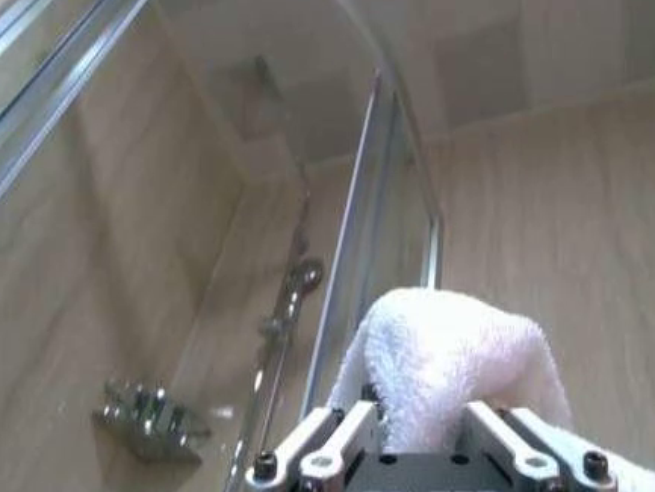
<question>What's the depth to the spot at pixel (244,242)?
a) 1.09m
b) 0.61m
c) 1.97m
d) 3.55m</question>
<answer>c</answer>
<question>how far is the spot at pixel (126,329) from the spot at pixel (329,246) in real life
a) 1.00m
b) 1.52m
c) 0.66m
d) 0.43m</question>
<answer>c</answer>
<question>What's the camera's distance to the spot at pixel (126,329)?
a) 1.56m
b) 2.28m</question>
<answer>a</answer>
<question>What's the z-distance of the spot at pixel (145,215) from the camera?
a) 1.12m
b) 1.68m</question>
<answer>b</answer>
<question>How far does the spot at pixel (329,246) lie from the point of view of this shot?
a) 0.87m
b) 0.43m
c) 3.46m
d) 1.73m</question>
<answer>d</answer>
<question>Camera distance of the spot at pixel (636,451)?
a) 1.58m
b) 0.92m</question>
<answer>b</answer>
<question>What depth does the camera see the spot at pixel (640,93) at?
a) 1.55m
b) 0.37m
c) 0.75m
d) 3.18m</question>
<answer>a</answer>
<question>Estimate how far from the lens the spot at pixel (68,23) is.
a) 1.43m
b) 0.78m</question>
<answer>a</answer>
